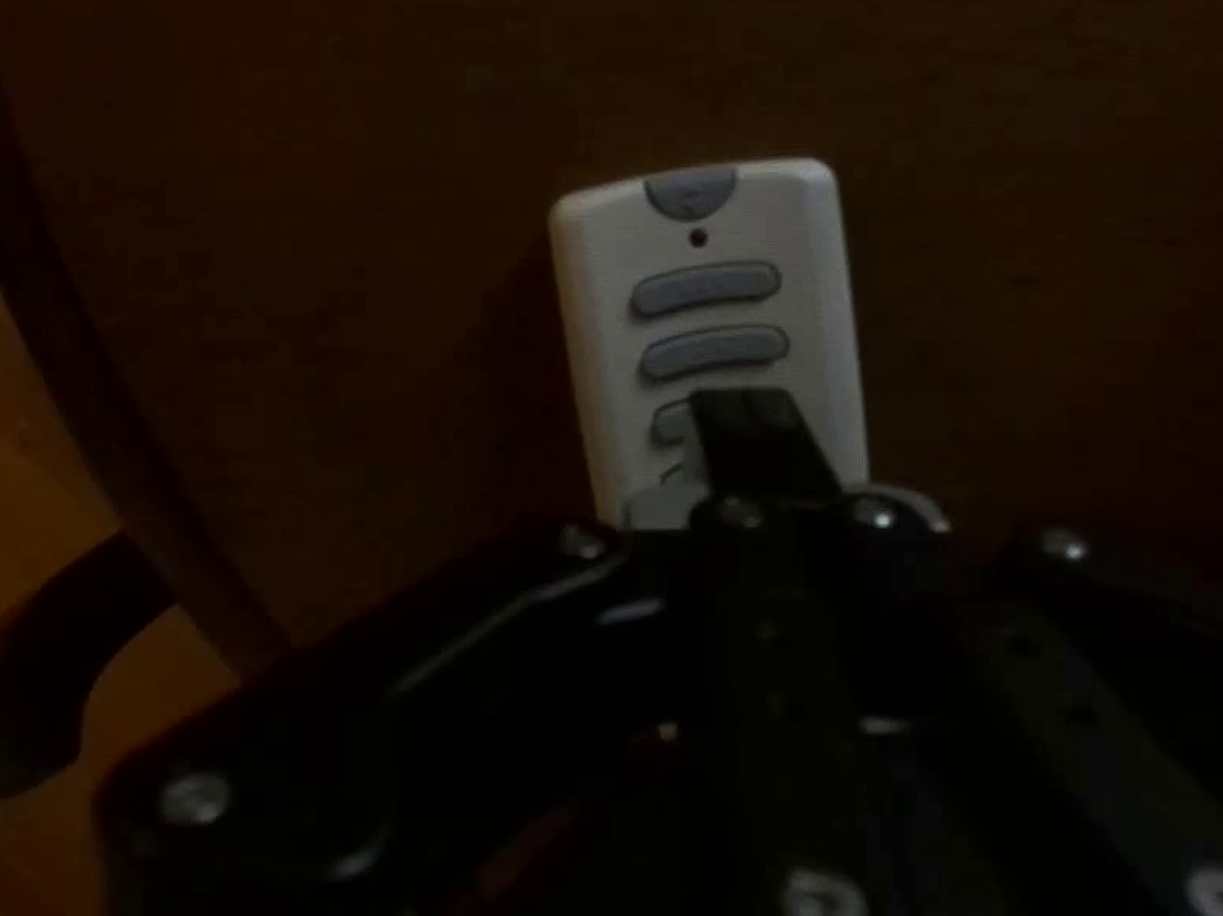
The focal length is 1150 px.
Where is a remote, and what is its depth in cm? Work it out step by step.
Position in the image: (710, 319)
Edge pixels: (570, 362), (854, 317)
Apparent size = √((854 - 570)² + (362 - 317)²) = 288 px
Physical size ≈ 5.0 cm
Distance = focal length · physical size / apparent size = 1150 · 5.0 / 288 = 20.0 cm
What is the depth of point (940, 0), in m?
0.21
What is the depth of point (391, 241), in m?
0.22
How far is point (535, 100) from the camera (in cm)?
21.3
